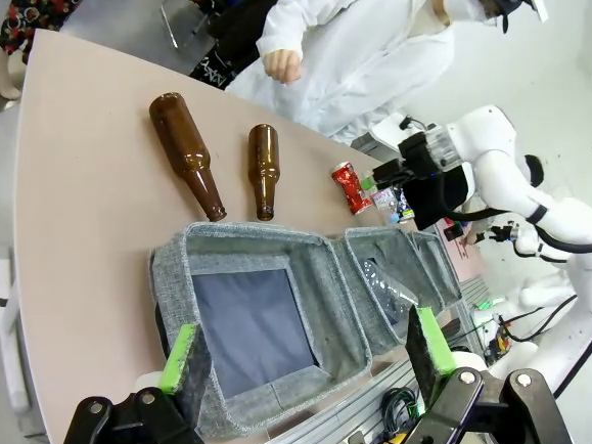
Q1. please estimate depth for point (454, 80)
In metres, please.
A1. 2.334 m

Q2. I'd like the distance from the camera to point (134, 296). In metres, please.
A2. 0.367 m

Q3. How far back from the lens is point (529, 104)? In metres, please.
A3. 2.667 m

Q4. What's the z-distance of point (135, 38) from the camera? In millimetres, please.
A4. 1709 mm

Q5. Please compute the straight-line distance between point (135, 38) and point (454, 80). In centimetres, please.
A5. 209.0 cm

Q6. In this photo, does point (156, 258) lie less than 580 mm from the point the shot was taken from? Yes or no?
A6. yes

